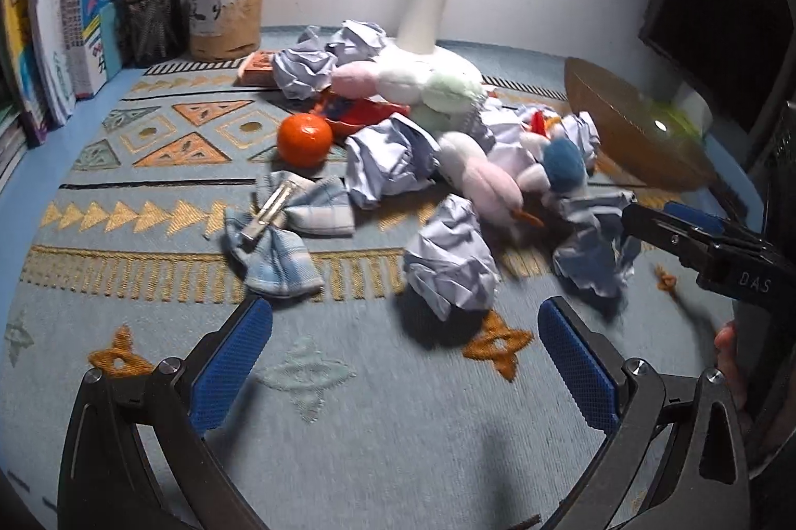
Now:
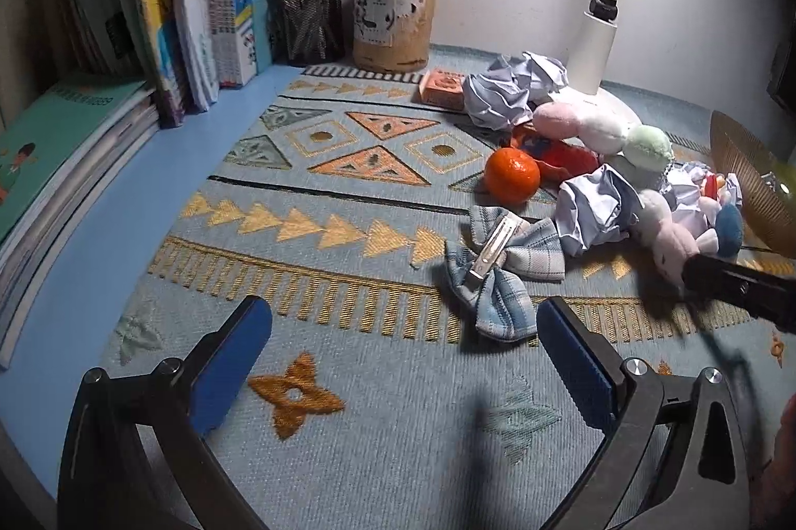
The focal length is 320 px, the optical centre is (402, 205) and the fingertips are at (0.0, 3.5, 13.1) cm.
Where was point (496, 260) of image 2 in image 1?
[272, 221]
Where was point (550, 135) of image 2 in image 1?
[349, 95]
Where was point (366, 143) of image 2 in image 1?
[183, 131]
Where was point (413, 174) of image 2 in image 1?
[218, 154]
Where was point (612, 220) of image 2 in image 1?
[401, 167]
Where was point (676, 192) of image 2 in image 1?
[494, 133]
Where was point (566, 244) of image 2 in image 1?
[353, 197]
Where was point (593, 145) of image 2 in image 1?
[392, 97]
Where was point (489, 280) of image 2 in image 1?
[265, 241]
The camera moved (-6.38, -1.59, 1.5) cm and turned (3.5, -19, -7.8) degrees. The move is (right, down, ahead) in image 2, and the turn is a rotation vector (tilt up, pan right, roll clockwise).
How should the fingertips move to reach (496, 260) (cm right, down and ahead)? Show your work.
Same point in image 1: (272, 221)
Lens distortion: too large to triangulate
Depth by eye ~ 16.1 cm
Right of the camera ~ 4.9 cm
Down from the camera ~ 2.9 cm
Offset = (right, down, depth) - fingertips = (4.9, 2.9, 16.1) - (0.0, 3.5, 13.1) = (4.9, -0.6, 3.0) cm
If I closed now, would that point be between the fingertips? no
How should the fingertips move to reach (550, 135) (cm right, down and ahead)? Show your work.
Same point in image 1: (349, 95)
Lens distortion: too large to triangulate
Depth by eye ~ 21.4 cm
Right of the camera ~ 10.9 cm
Down from the camera ~ -5.2 cm
Offset = (right, down, depth) - fingertips = (10.9, -5.2, 21.4) - (0.0, 3.5, 13.1) = (10.9, -8.7, 8.3) cm
If I closed now, would that point be between the fingertips? no
